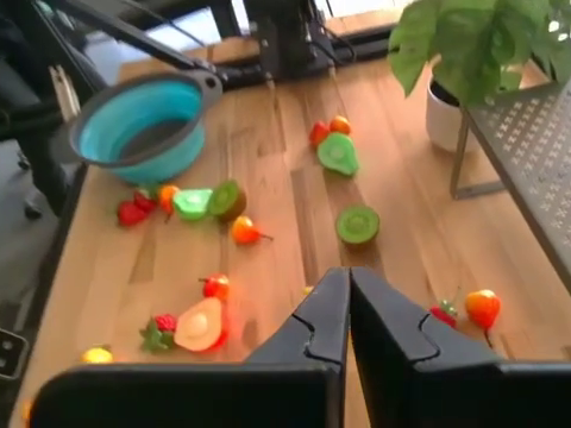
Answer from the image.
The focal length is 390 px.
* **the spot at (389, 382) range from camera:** 6.8 cm
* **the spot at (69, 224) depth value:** 56.5 cm
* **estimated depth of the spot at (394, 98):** 58.5 cm
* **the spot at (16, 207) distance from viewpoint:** 195.6 cm
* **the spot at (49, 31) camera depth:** 58.3 cm
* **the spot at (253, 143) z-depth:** 58.8 cm
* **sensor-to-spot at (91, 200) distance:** 58.4 cm
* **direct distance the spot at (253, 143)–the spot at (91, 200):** 25.2 cm
